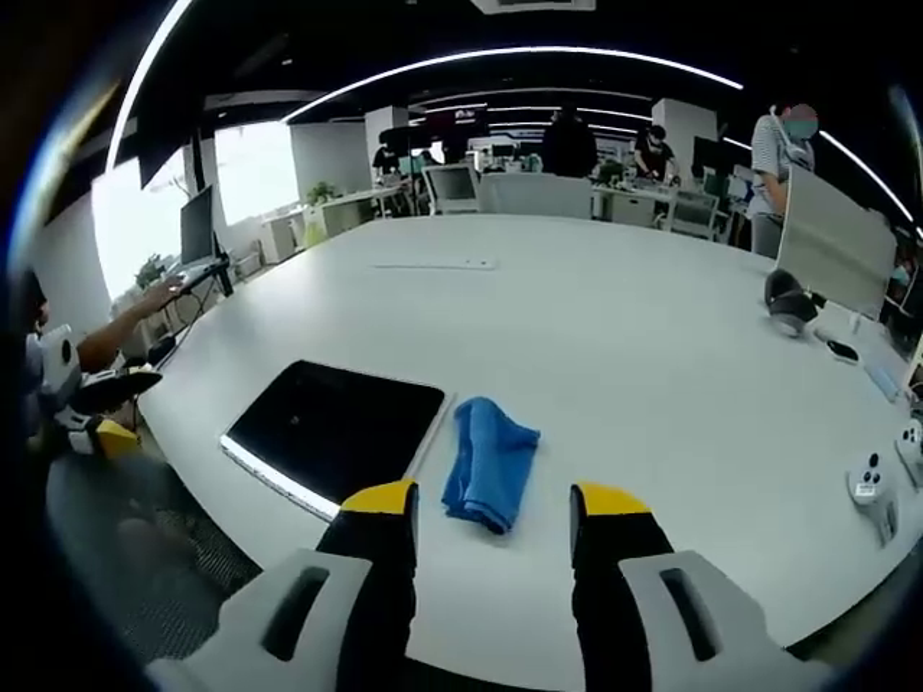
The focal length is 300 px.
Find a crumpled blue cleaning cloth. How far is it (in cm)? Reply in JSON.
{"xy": [491, 459], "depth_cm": 19.8}
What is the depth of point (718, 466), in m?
0.189
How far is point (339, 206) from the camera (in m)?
3.596
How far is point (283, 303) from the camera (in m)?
0.552
